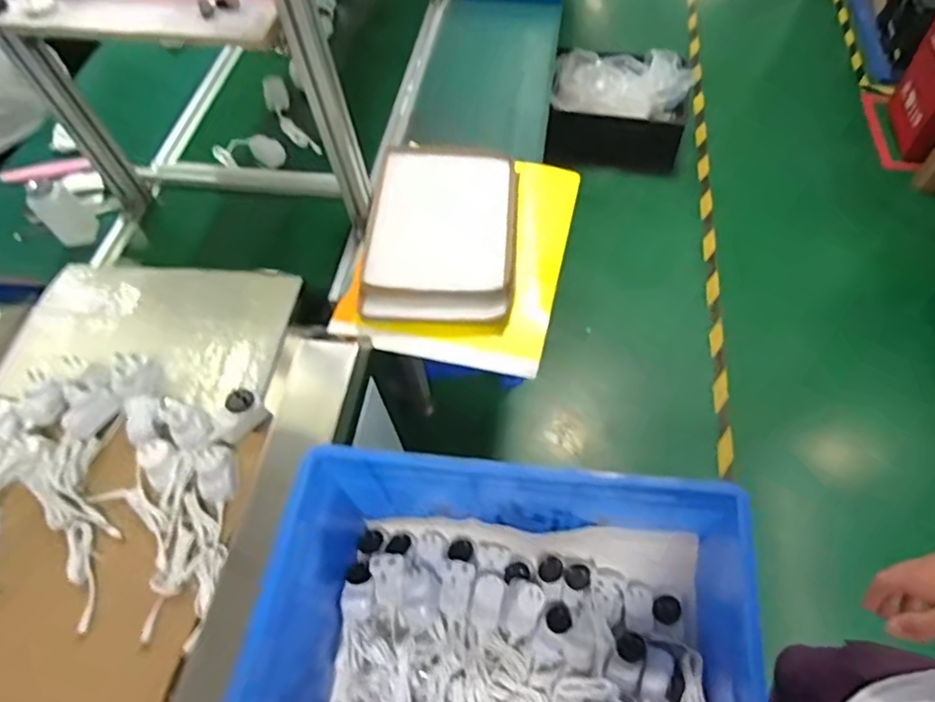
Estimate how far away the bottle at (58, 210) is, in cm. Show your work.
Edges: (32, 185), (95, 244)
True span ≈ 15.2 cm
Span in pixels = √((95 - 32)² + (244 - 185)²) = 86 px
Focal length ≈ 590 px
Distance = focal length · true span / span in pixels = 590 · 15.2 / 86 = 104.3 cm
